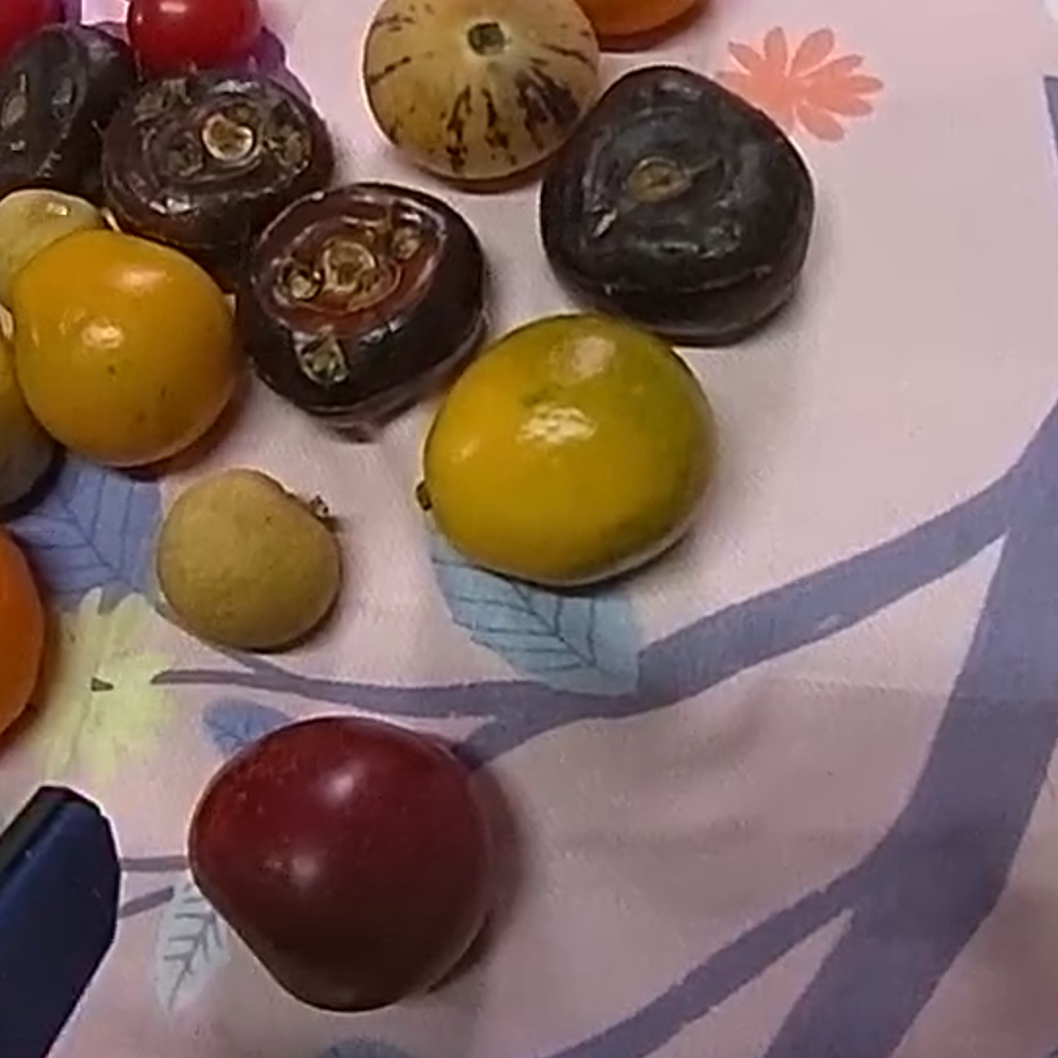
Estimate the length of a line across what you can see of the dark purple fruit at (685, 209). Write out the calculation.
Real size ~ 4.6 cm
Edge pixels: (560, 147), (801, 267)
Apparent size = sqrt((801 - 560)**2 + (267 - 147)**2) = 269 px
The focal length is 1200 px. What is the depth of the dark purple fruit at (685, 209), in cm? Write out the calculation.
Depth = focal length * real size / apparent size = 1200 * 4.6 / 269 = 20.5 cm
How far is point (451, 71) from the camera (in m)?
0.199
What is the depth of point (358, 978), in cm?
14.1
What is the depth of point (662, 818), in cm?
17.0
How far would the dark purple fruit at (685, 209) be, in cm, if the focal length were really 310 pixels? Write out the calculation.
Depth = focal length * real size / apparent size = 310 * 4.6 / 269 = 5.3 cm
